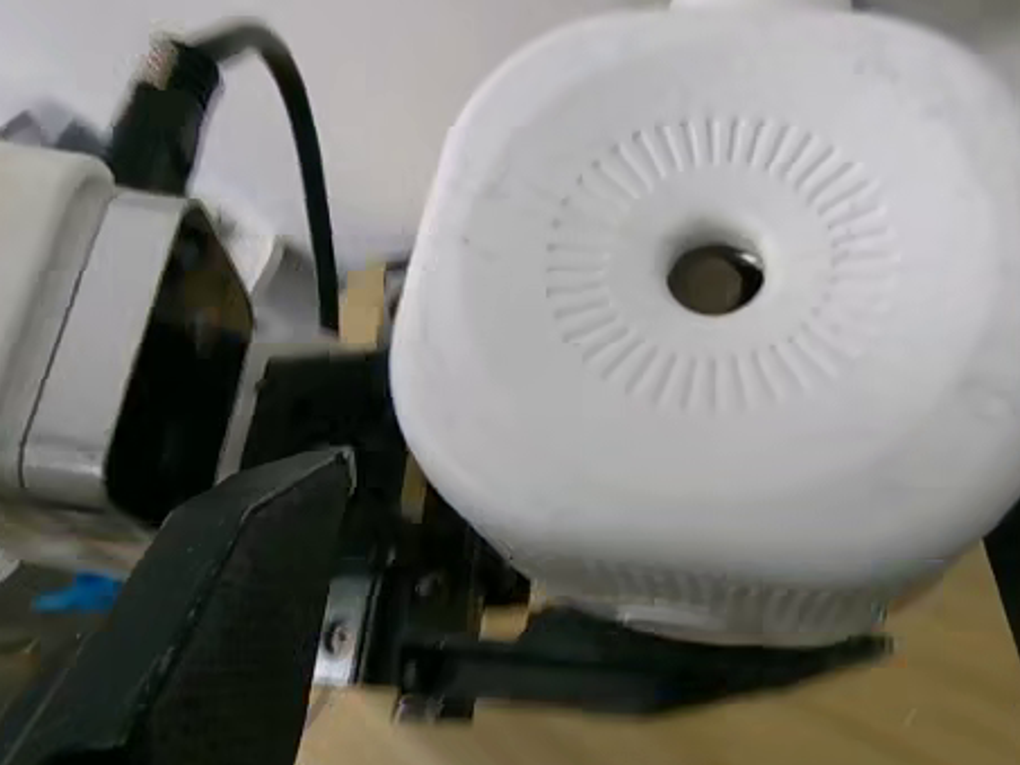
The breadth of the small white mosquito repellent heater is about 6.1 centimeters.
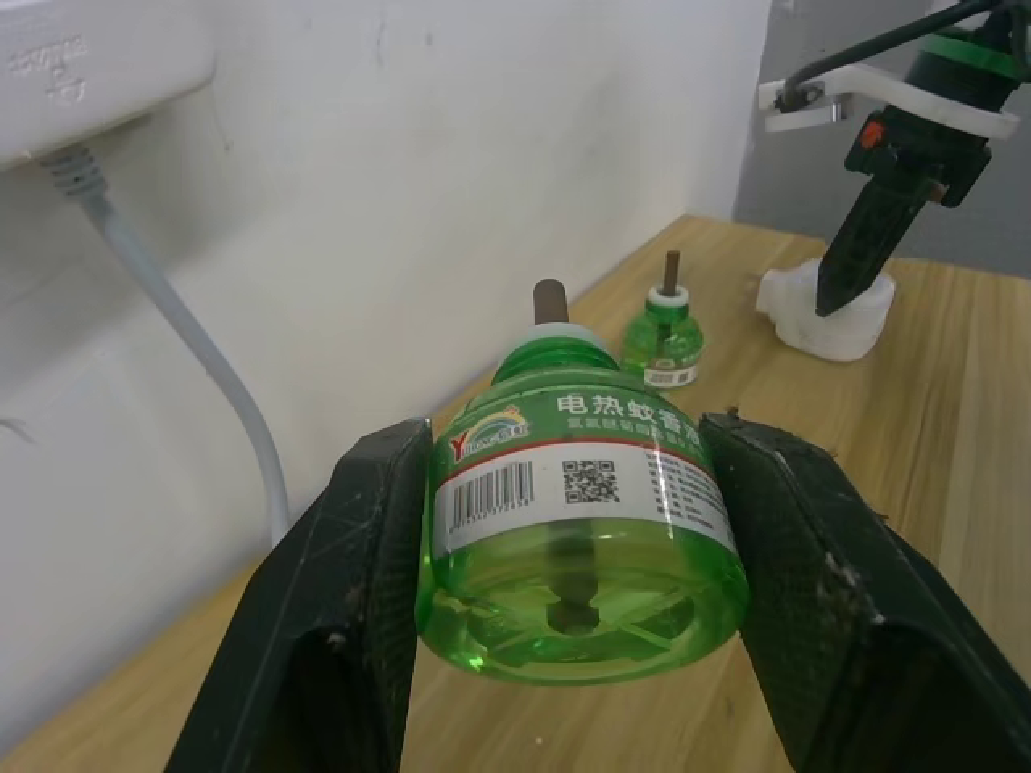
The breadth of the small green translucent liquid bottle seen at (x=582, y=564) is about 3.8 centimeters.
